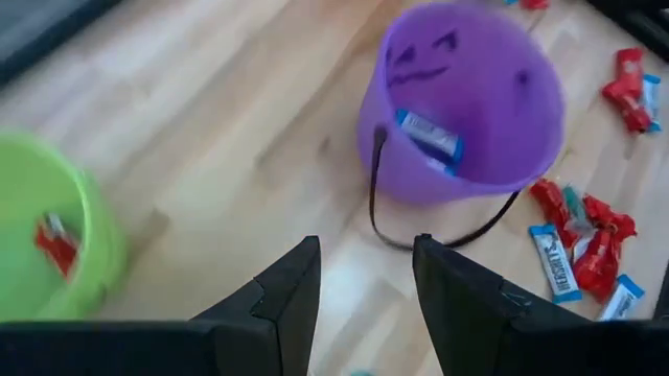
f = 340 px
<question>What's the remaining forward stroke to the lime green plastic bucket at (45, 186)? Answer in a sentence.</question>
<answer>Projected onto the approach axis, the distance from the fingertips to the lime green plastic bucket comes to 0.165 m.</answer>
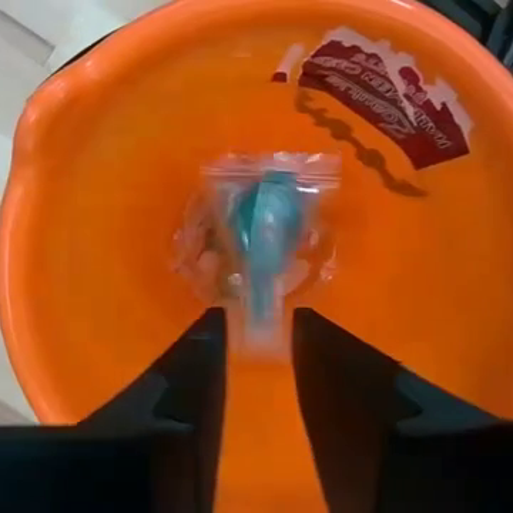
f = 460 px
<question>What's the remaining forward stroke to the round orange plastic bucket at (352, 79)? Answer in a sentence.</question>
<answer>Projected onto the approach axis, the distance from the fingertips to the round orange plastic bucket comes to 0.074 m.</answer>
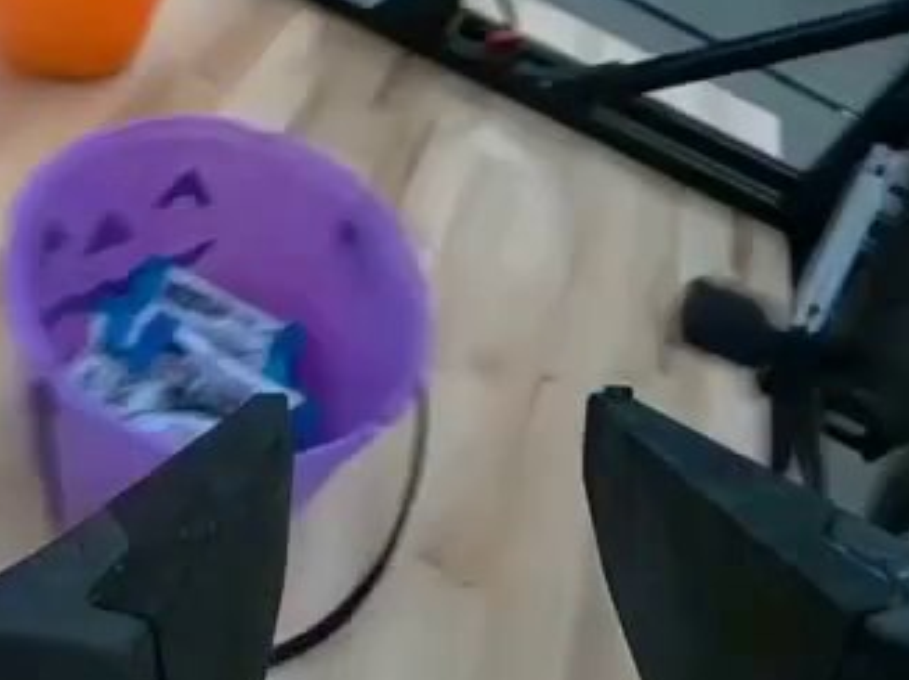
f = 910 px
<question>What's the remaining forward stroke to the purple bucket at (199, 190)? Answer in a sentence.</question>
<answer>Projected onto the approach axis, the distance from the fingertips to the purple bucket comes to 0.332 m.</answer>
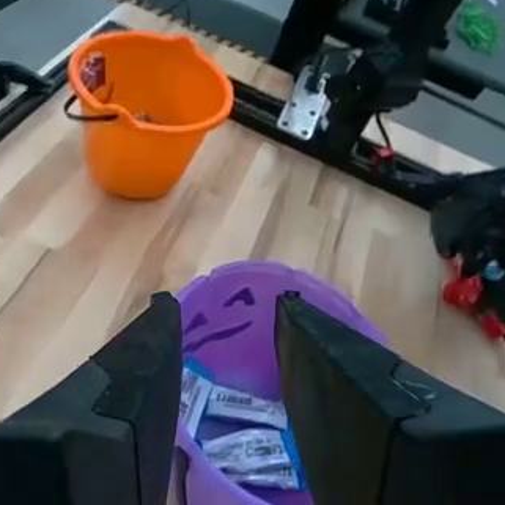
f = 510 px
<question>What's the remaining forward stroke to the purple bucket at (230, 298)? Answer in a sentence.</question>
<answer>Projected onto the approach axis, the distance from the fingertips to the purple bucket comes to 0.272 m.</answer>
